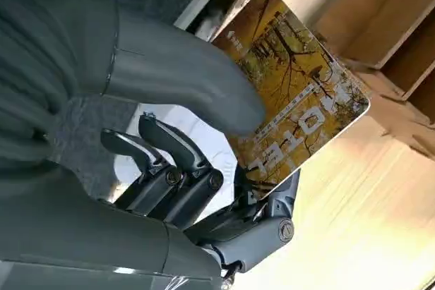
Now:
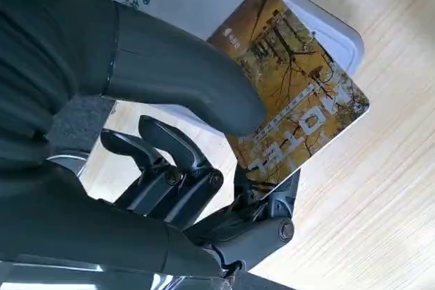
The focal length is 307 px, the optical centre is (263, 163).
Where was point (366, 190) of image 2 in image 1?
[307, 239]
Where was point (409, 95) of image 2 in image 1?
[328, 171]
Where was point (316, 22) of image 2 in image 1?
hidden
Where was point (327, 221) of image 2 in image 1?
[280, 266]
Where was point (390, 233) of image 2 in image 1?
[328, 270]
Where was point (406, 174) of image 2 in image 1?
[333, 224]
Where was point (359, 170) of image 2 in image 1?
[301, 224]
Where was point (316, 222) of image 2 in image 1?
[272, 268]
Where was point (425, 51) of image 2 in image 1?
[334, 144]
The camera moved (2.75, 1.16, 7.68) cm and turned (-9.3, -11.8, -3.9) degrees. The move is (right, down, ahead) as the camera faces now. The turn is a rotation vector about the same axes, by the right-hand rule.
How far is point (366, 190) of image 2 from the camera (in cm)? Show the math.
Match in image 1: (307, 239)
Lens distortion: small
With the camera's turn undone = (307, 239) rotated by (9.3, 11.8, 3.9) degrees = (368, 195)
Parallax in y = 195 − 190 = 5 px, too small to triangulate
Estimated depth ≈ 24.3 cm
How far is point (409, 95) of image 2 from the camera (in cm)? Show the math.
Match in image 1: (328, 171)
Lens distortion: small
With the camera's turn undone = (328, 171) rotated by (9.3, 11.8, 3.9) degrees = (400, 127)
Parallax in y = 127 − 95 = 32 px
Pixels from centre = 127 − 163 = -36 px
Depth = (focal length × move down − pixels from centre × move ahead) / parallax = (307 × 1.16 − (-36) × 7.68) / 32 = (356.12 − (-276.48)) / 32 = 632.6 / 32 = 19.8 cm
